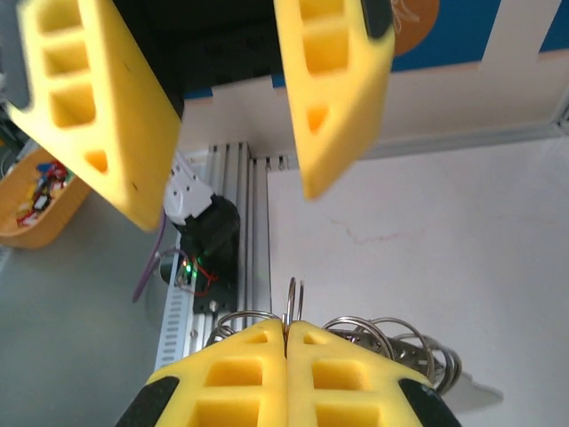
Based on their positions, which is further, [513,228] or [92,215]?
[92,215]

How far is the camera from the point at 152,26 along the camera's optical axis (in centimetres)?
11.9

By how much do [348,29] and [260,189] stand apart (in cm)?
63.6

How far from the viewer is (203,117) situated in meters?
0.743

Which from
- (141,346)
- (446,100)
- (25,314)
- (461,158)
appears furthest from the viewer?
(446,100)

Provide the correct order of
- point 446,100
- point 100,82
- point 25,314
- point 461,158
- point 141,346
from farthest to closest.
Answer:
point 446,100
point 461,158
point 25,314
point 141,346
point 100,82

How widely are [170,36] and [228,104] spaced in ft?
2.045

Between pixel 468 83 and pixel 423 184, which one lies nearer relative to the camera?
pixel 423 184

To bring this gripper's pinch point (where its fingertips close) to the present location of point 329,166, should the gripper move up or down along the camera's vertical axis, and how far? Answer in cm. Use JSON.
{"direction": "up", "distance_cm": 4.4}

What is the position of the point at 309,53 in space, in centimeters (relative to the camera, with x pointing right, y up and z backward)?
(0.6, 3.7, -8.0)

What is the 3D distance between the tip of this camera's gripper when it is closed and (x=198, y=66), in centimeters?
10.4

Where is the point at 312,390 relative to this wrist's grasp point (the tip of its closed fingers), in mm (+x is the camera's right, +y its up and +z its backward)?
(4, 3, 33)

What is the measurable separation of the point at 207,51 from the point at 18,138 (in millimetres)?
1811

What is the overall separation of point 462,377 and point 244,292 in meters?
0.327

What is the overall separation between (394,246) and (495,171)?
27.4cm

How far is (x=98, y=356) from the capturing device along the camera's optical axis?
1.709 ft

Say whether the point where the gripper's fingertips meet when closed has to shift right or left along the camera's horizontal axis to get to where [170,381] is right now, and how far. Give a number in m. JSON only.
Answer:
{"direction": "left", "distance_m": 0.022}

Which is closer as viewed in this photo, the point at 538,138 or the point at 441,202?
the point at 441,202

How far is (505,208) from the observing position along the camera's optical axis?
60.8cm

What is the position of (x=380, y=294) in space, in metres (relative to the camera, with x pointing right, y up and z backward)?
(0.149, -0.123, -0.534)

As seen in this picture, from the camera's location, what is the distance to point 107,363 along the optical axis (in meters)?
0.513

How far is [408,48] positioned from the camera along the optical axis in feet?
2.143

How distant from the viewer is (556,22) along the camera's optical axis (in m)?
0.636

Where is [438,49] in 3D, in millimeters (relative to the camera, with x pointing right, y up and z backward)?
(297, 312, -659)

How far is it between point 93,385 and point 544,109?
3.381 ft

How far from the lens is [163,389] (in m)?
0.060

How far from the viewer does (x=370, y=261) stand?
57.2 centimetres
